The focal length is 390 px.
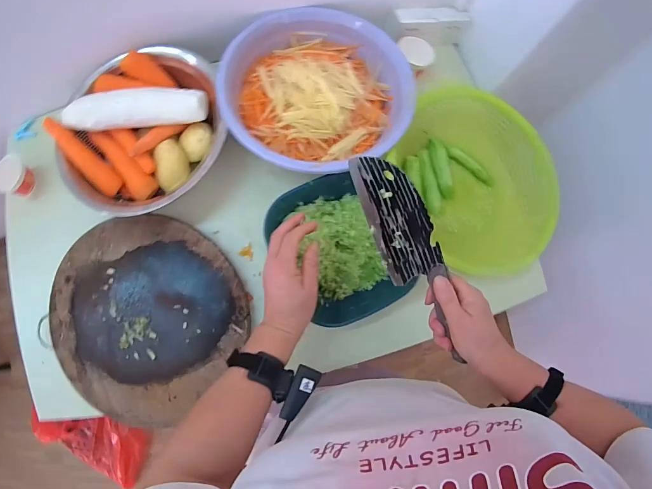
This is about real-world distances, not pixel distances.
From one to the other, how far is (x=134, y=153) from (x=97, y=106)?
10.3 centimetres

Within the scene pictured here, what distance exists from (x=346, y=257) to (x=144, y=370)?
360mm

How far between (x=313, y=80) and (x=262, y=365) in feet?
1.355

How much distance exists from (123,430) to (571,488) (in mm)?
1235

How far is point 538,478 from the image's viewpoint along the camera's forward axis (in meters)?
0.192

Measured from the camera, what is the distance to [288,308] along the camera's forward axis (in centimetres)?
44.3

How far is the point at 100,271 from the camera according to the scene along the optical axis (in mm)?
540

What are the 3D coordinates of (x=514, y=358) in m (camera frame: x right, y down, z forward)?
(0.202, 0.124, 0.370)

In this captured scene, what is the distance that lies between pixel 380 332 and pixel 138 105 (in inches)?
21.23

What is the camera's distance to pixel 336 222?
23.67 inches

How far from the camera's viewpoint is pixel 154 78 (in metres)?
0.553

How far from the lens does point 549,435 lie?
228 mm

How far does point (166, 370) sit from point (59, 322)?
0.658ft

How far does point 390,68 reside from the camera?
596 millimetres

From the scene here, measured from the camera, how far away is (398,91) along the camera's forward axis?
1.958ft

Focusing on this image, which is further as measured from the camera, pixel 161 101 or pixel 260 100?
pixel 260 100

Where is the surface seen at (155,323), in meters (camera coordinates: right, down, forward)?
(-0.255, 0.123, 0.538)

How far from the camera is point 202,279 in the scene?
55.9 centimetres

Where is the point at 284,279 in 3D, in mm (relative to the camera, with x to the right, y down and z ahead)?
(-48, 40, 444)
